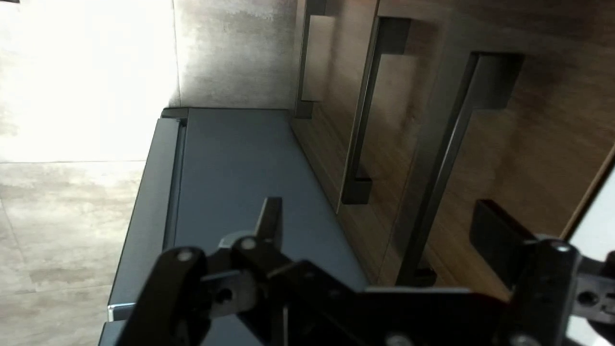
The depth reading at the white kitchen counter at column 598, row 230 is 7.0 in.
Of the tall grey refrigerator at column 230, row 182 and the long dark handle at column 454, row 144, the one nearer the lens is the long dark handle.
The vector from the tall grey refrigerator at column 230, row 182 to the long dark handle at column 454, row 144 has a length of 18.3 in.
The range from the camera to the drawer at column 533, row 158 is 8.4 in.
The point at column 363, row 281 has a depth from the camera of 18.2 in.
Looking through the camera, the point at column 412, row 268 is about 11.8 in away.
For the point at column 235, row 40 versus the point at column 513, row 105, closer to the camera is the point at column 513, row 105.
